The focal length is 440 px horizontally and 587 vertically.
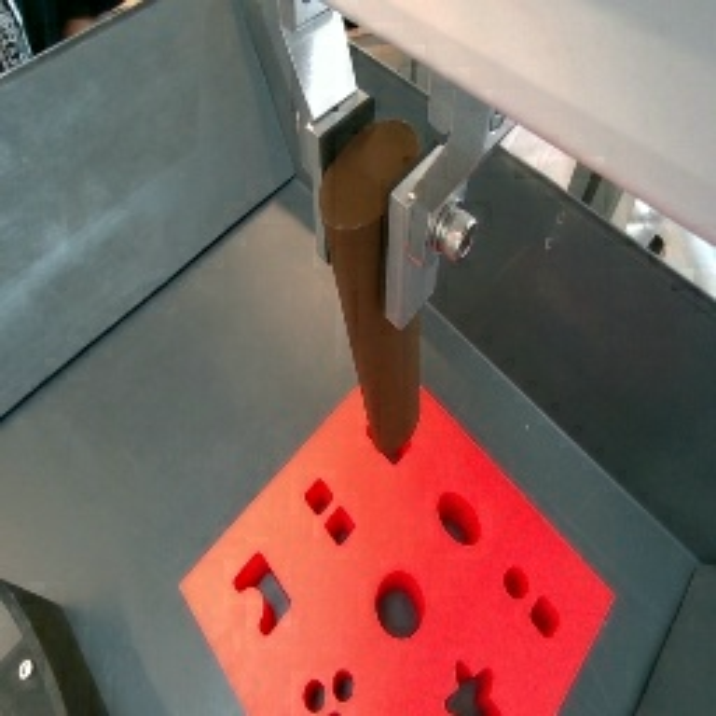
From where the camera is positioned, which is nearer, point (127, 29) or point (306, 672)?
point (306, 672)

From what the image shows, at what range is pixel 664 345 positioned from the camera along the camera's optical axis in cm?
33.8

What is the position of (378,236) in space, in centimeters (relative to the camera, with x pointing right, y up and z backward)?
(0.8, 2.5, -12.1)

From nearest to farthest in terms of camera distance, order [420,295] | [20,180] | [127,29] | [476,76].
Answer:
[476,76], [420,295], [20,180], [127,29]

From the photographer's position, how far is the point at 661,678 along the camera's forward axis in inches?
12.85

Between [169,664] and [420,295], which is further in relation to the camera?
[169,664]

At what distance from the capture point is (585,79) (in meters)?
0.064

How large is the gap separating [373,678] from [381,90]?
39.2cm

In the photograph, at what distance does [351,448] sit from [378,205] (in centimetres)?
26.7

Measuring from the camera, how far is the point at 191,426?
434 millimetres

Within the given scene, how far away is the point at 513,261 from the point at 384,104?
0.575 feet

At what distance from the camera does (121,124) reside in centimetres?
47.9

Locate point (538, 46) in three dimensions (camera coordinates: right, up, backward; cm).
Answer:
(2.9, 3.6, -6.7)

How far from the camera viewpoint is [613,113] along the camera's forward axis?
0.064 meters

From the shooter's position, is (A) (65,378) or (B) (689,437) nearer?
(B) (689,437)

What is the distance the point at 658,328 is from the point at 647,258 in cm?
4.3

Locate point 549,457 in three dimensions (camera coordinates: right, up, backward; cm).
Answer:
(19.1, -7.2, -41.6)

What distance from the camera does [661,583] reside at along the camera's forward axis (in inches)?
14.47

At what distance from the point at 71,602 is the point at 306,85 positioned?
39.7 centimetres

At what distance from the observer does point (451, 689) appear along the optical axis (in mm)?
295

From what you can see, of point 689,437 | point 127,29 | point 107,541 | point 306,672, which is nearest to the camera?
point 306,672

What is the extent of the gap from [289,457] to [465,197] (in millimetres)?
252

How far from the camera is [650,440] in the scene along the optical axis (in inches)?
14.57
